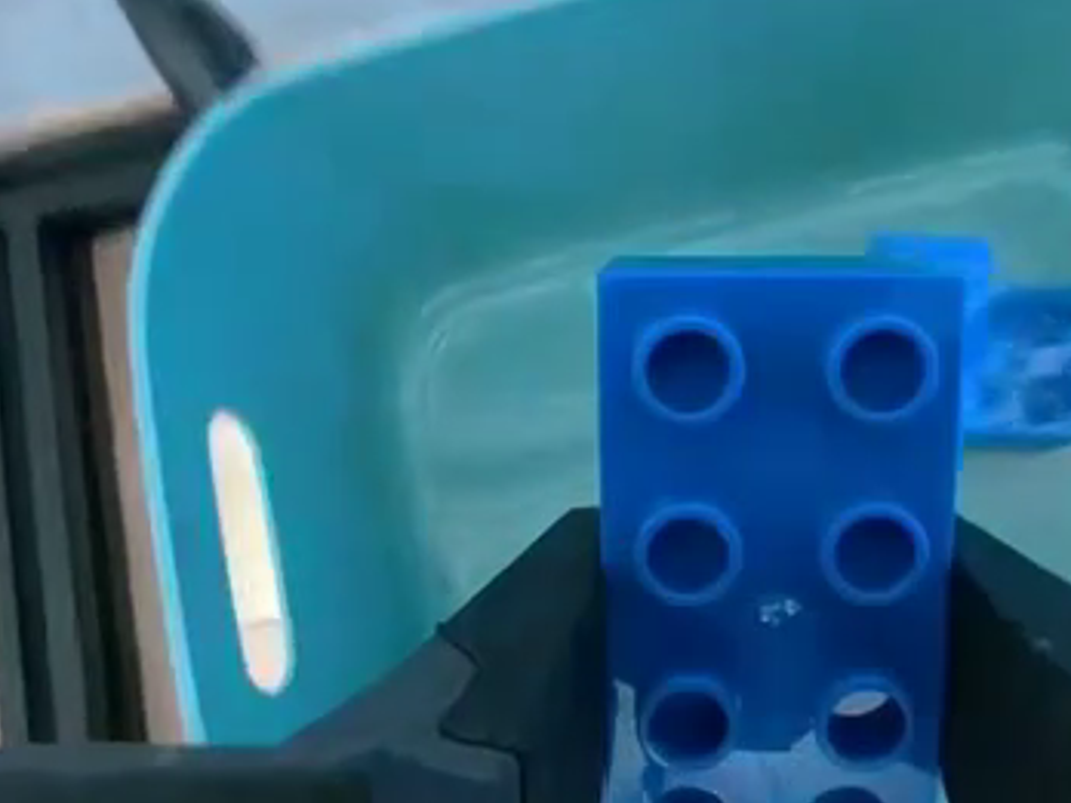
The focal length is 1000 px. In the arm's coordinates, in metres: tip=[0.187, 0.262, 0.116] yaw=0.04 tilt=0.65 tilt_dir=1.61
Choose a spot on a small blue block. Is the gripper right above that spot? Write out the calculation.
Small blue block: at (780, 364)
Going straight down, the gripper lands at: (768, 569)
Offset right in the picture ≈ -0.002 m
Offset up in the picture ≈ 0.012 m
Picture right, in the arm's axes = (cos(yaw), sin(yaw)) = (cos(0.04), sin(0.04)) = (0.999, 0.040)
Picture up, in the arm's axes = (-sin(yaw), cos(yaw)) = (-0.040, 0.999)
Move = offset right × picture right + offset up × picture up = -0.002 × (0.999, 0.040) + 0.012 × (-0.040, 0.999) = (-0.002, 0.012) m
Goal = tip + move = (0.187, 0.262) + (-0.002, 0.012) = (0.185, 0.274) m
Length of the move = √((-0.002)² + 0.012²) = 0.012 m
Lined up (within 0.02 m)? 0.012 < 0.02, so yes
